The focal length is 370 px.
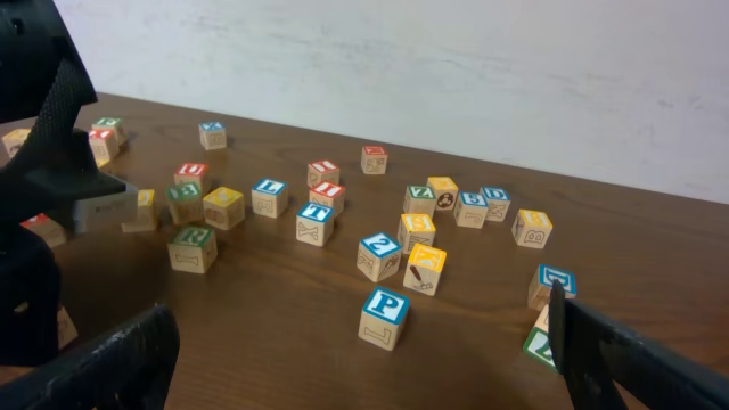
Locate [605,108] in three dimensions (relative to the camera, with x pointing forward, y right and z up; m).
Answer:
(0.533, 0.355, 0.138)

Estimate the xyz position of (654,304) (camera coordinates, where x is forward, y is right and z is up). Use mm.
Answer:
(357, 287, -99)

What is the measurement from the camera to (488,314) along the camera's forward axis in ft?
1.06

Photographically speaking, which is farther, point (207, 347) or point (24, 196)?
point (207, 347)

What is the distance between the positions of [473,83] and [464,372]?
423 mm

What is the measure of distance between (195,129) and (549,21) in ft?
1.78

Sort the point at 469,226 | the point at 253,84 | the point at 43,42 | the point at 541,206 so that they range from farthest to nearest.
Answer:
the point at 253,84
the point at 541,206
the point at 469,226
the point at 43,42

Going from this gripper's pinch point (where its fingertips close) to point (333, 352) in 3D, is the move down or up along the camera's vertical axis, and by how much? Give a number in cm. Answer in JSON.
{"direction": "down", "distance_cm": 7.6}

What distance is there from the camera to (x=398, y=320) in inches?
10.55

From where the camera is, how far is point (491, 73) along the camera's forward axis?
54.0 cm

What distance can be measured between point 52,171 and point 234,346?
0.528 feet

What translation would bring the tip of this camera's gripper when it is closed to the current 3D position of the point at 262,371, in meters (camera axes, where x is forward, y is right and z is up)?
(0.161, -0.068, -0.083)

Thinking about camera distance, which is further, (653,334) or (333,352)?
(653,334)

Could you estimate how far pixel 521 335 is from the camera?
30.8cm

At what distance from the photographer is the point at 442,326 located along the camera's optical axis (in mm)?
307

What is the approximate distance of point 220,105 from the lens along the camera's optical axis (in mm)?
652

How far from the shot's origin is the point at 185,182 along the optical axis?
1.282 feet

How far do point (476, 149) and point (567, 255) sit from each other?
0.801ft

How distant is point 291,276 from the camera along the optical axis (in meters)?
0.34

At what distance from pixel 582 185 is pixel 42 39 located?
2.068 feet

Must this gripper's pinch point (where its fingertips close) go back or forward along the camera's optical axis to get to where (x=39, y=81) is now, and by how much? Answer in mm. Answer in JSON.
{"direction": "forward", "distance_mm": 75}

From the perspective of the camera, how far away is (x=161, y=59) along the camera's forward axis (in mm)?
632

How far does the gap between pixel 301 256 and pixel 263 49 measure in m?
0.39

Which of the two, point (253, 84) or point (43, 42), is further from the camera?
point (253, 84)

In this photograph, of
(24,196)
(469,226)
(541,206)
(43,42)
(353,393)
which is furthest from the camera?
(541,206)

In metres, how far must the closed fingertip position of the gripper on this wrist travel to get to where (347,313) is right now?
0.22

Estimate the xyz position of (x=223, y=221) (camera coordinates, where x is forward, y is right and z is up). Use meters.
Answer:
(0.377, -0.140, -0.019)
